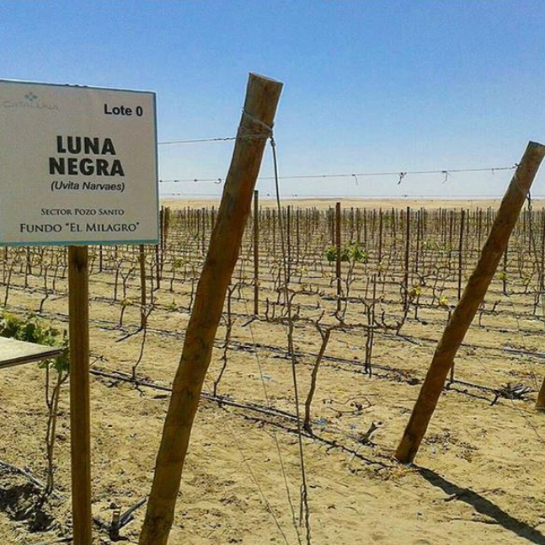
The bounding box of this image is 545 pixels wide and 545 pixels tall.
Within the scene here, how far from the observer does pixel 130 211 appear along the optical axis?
2.22 meters

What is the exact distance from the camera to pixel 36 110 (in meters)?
2.03

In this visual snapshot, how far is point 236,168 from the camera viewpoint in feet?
7.14

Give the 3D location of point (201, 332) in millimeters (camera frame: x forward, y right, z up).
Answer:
(2234, -250, -211)

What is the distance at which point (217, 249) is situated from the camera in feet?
7.25

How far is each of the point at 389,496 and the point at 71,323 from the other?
7.52ft

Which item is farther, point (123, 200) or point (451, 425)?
point (451, 425)

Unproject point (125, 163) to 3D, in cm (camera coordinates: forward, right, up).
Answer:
(218, -51, 37)

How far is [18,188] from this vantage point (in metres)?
2.04

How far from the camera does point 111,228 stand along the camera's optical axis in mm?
2194

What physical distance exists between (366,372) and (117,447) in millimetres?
2711

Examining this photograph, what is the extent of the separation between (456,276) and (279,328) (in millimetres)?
6626

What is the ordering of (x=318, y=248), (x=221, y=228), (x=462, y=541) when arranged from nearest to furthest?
(x=221, y=228) < (x=462, y=541) < (x=318, y=248)

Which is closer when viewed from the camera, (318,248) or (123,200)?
(123,200)

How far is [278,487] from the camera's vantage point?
376cm

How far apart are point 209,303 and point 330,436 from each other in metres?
2.61

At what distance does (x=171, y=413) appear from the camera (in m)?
2.30

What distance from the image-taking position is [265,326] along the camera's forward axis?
8313 mm

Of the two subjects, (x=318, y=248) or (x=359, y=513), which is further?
(x=318, y=248)

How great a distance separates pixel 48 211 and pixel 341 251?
982 centimetres

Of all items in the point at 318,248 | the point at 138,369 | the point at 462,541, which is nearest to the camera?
the point at 462,541

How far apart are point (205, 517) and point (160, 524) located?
116cm

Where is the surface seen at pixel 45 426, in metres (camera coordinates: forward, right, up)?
(4.52, -1.62, -1.10)
